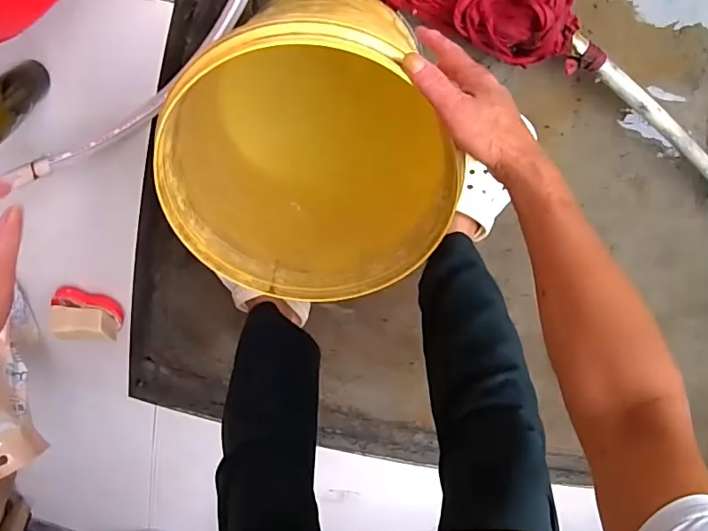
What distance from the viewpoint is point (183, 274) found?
0.860 metres

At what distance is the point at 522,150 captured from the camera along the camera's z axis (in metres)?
0.358

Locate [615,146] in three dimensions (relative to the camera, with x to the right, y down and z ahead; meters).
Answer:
(0.358, -0.164, 0.674)

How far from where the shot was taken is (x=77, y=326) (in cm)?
79.9

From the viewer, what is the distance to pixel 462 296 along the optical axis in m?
0.609

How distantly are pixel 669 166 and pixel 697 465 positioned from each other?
22.59 inches

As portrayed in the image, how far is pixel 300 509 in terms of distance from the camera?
51.6cm

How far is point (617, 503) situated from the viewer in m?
0.257

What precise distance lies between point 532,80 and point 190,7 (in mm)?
419

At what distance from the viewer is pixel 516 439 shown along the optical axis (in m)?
0.455

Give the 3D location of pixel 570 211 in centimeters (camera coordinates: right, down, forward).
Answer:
(14.5, -3.6, 34.3)

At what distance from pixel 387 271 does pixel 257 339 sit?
24.5 centimetres

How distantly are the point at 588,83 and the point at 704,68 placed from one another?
0.580ft

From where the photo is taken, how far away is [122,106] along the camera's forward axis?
1.910 feet

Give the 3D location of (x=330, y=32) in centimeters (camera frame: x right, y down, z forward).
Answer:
(-1.7, -17.0, 37.1)

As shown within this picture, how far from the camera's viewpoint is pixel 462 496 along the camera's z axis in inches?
17.85
